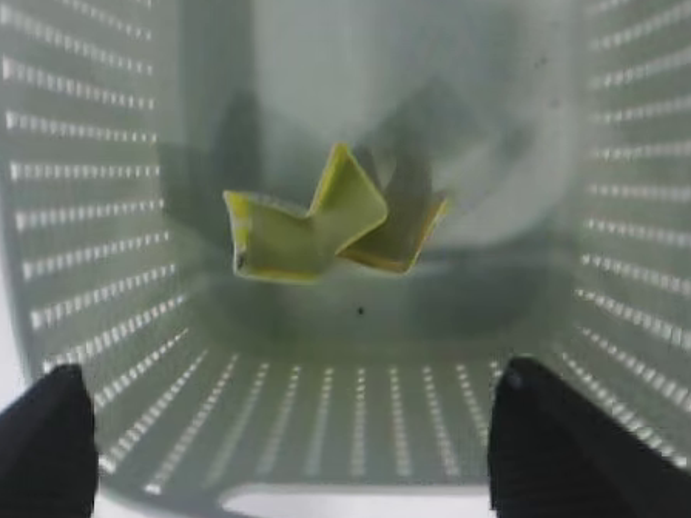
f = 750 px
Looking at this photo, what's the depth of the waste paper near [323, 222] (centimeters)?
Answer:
20.5 centimeters
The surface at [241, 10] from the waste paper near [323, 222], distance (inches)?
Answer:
3.1 inches
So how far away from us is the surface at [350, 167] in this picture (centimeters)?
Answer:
20.1 centimeters
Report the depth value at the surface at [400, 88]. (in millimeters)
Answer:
233 millimeters
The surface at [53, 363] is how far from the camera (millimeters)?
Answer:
168 millimeters
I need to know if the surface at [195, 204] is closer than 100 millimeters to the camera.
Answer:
no
